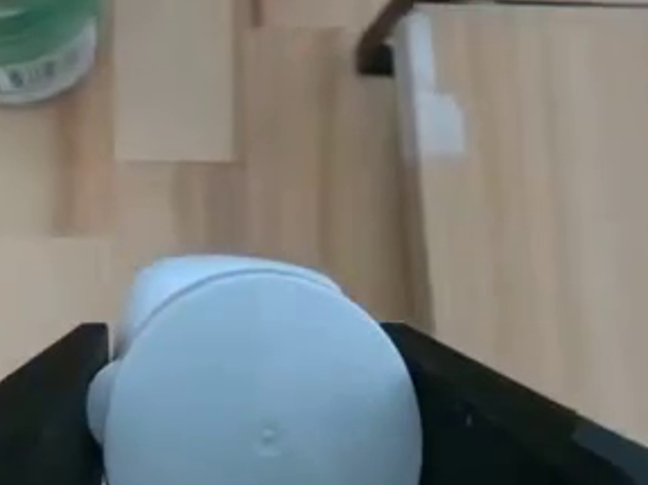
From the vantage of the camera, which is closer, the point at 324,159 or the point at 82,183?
the point at 82,183

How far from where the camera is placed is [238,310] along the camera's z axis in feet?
0.281

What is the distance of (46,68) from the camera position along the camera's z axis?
210 mm

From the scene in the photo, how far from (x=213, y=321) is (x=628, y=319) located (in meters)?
0.175

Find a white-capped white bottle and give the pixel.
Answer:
[256, 436]

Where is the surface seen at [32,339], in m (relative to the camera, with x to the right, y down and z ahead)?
(-0.094, 0.032, 0.224)

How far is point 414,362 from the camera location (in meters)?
0.095

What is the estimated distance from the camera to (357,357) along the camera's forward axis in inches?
3.51

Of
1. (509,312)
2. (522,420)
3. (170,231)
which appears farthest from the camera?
(170,231)

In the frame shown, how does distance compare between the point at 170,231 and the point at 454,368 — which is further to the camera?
the point at 170,231

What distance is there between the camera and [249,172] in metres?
0.252

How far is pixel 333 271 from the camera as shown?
0.255 metres

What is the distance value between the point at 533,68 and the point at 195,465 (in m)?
0.187

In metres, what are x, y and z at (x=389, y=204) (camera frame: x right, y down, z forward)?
(0.021, -0.014, 0.264)

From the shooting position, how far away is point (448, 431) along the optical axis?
87 mm

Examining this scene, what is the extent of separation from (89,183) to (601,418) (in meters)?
0.170

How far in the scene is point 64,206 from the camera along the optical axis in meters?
0.234

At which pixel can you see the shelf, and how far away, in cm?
(640,222), 23.5 cm

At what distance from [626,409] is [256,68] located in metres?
0.157
